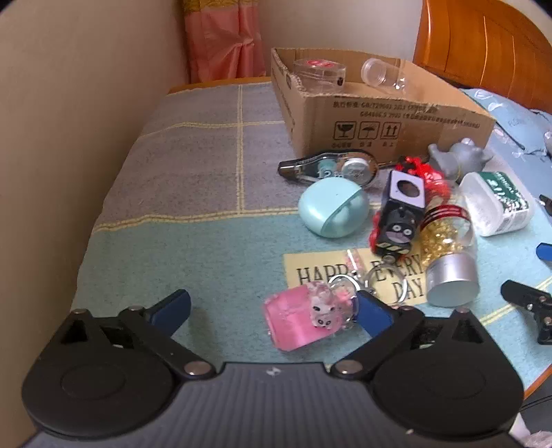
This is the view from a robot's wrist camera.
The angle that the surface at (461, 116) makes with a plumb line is 3 deg.
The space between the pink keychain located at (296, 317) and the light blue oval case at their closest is 5.0 cm.
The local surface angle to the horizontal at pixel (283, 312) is 18 deg.
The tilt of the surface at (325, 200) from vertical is 83 deg.
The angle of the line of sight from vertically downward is 39 deg.
